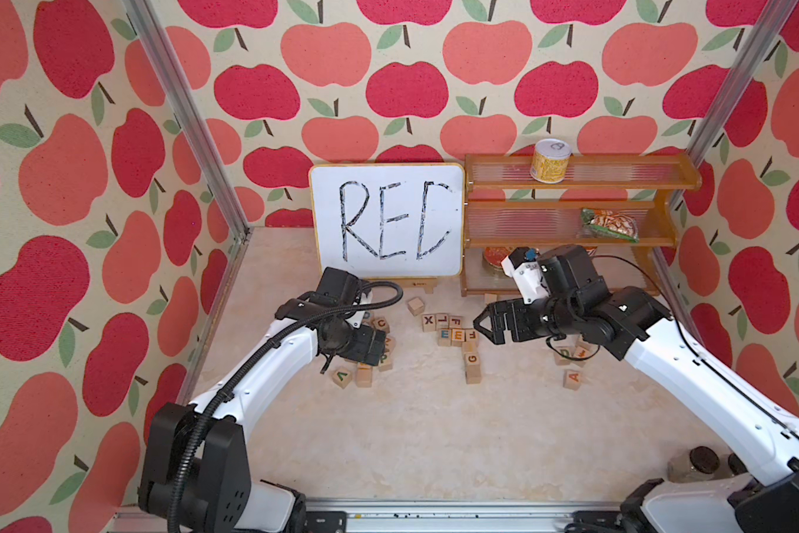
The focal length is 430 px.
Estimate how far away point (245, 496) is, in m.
0.470
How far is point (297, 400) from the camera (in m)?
0.913
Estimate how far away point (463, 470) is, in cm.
82.5
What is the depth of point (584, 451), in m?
0.845
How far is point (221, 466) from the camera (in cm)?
41.6
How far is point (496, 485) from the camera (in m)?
0.806
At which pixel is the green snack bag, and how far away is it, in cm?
(612, 222), 95.5 cm
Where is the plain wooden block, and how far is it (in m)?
(416, 307), 1.032 m
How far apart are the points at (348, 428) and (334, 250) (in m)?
0.403
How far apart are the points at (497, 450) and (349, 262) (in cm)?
52.9
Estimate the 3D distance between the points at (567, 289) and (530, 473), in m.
0.431
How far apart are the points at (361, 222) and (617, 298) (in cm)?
61.1
